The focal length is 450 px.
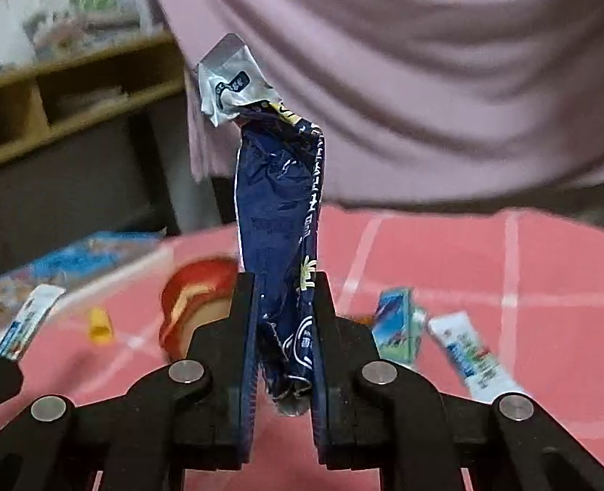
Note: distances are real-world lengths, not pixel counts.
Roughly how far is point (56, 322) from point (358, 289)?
22.8cm

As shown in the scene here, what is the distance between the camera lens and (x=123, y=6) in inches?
40.44

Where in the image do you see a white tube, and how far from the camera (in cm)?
(471, 357), 21.5 cm

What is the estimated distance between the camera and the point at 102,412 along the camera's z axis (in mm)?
73

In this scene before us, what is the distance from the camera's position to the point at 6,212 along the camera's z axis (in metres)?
1.00

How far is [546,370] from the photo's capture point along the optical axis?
19.5cm

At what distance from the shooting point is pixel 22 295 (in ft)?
1.04

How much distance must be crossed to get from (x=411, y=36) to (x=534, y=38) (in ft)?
0.90

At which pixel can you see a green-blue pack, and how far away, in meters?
(399, 325), 0.232 meters

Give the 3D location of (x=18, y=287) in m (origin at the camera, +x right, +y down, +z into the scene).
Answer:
(-0.251, 0.048, 0.342)

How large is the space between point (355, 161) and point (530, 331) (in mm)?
856

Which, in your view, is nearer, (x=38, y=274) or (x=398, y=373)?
(x=398, y=373)

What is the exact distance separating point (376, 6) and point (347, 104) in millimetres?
237

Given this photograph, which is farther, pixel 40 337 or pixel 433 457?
pixel 40 337

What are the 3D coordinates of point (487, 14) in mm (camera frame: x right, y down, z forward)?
(394, -457, 775)

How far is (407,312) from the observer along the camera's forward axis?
0.24 metres

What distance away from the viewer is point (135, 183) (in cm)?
141.2

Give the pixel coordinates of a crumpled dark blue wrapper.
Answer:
(278, 208)

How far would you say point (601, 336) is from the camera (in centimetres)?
20.3

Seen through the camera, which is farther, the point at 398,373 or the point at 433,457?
the point at 398,373

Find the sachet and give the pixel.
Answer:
[27,320]
